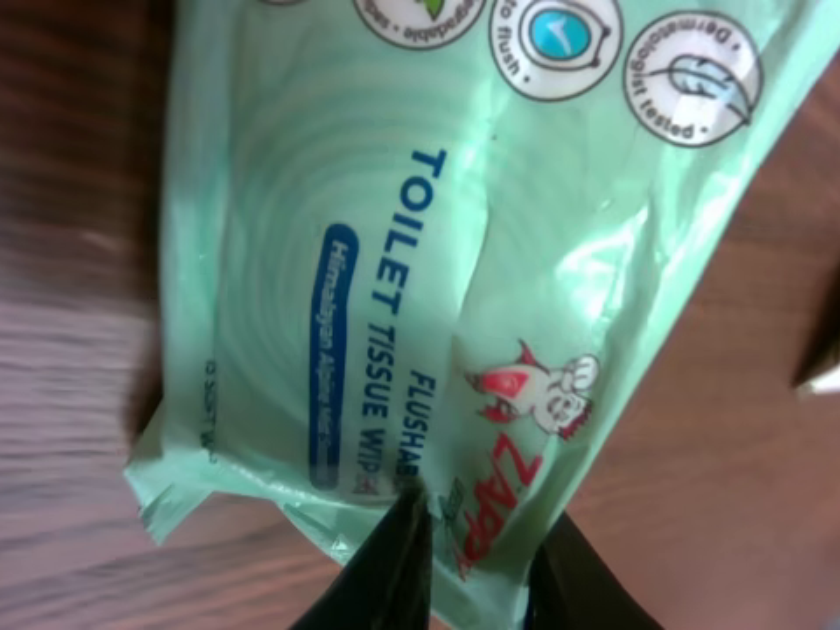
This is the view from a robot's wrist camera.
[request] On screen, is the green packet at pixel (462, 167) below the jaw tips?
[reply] no
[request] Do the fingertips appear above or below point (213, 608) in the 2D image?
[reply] above
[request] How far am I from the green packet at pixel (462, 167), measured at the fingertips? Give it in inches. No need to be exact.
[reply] about 2 in
